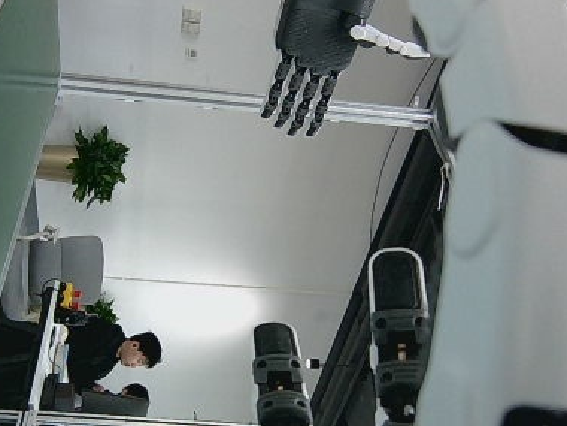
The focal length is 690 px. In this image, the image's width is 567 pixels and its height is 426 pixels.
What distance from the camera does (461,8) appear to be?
0.428ft

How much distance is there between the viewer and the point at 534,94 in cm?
11.4

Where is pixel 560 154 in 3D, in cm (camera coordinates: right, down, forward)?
(4.2, -0.9, 11.1)

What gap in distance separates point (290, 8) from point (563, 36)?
687mm

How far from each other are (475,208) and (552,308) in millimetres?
19

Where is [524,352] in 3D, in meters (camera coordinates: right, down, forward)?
(0.033, 0.019, 0.099)

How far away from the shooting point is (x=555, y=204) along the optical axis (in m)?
0.107

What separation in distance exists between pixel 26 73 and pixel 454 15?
795 millimetres

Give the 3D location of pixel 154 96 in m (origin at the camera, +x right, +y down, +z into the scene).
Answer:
(-0.241, -0.217, 1.294)

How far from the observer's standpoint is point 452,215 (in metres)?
0.116

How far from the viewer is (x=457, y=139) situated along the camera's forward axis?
0.415 ft

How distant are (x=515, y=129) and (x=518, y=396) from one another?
4.2cm

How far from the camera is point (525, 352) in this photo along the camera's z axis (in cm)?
9.9

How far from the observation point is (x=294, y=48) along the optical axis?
0.802m

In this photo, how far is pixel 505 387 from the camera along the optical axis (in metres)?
0.097

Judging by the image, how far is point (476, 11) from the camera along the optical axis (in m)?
0.126
